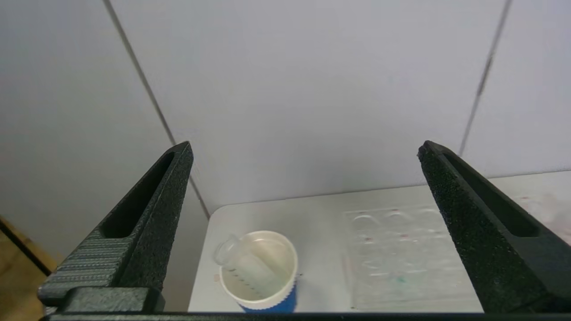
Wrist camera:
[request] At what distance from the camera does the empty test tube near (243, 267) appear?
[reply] About 0.308 m.
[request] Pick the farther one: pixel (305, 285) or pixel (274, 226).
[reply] Pixel (274, 226).
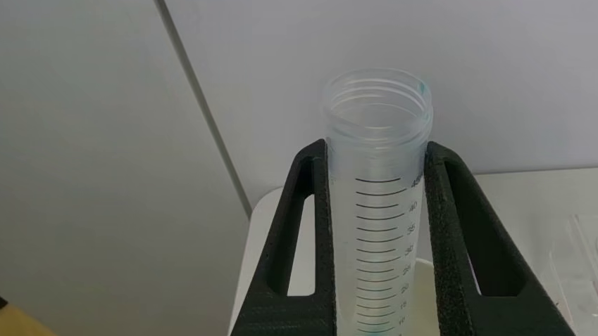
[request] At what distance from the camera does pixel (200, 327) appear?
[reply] About 0.666 m.
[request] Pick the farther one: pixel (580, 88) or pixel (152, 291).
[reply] Pixel (152, 291).
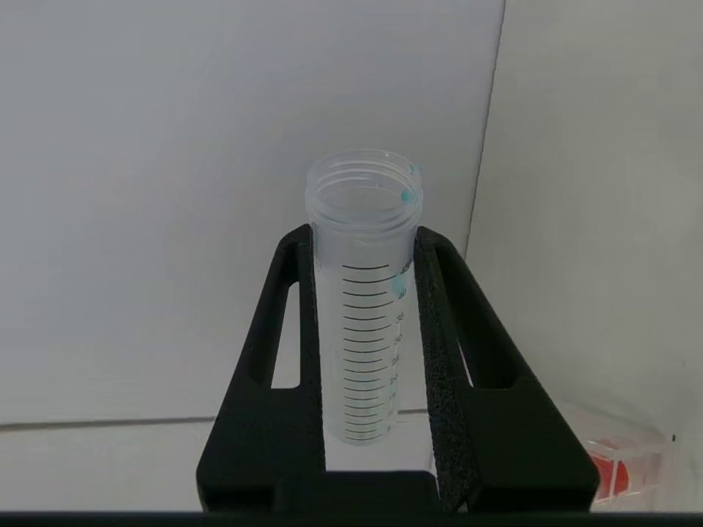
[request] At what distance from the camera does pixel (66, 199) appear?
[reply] About 0.326 m.
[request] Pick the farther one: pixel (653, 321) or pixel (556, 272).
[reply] Pixel (556, 272).
